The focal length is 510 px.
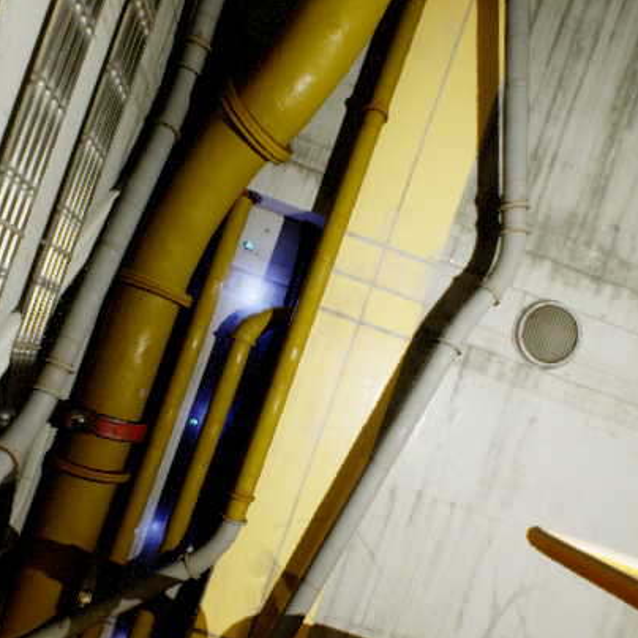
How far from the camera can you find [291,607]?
510cm

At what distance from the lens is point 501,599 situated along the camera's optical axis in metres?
5.92

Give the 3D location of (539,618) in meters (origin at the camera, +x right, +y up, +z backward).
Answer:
(2.67, -3.65, -5.96)

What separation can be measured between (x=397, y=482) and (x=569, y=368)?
2503 mm

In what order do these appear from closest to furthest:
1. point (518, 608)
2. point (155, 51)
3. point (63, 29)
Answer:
1. point (63, 29)
2. point (155, 51)
3. point (518, 608)

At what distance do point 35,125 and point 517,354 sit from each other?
543 centimetres

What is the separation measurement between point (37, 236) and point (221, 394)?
2.62 meters

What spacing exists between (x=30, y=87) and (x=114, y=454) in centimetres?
367

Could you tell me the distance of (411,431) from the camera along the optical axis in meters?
5.49

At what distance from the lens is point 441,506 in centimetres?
596

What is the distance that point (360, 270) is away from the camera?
6167mm

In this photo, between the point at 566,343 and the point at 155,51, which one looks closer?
the point at 155,51

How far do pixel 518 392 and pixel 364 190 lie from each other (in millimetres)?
3039

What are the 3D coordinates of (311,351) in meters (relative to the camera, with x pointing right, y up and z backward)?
(-0.10, -0.41, -5.96)

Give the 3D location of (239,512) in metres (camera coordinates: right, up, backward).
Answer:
(-0.87, -2.12, -5.22)

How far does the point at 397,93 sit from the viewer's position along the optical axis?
21.3 ft

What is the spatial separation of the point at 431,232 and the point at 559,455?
3.10 m

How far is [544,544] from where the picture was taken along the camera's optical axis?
1722 mm

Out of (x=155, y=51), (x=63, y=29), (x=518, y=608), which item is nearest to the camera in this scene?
(x=63, y=29)

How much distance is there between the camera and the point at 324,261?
18.7 feet

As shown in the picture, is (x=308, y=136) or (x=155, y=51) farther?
(x=308, y=136)

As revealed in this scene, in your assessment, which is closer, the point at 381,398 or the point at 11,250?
the point at 11,250

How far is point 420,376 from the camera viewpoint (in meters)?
5.58
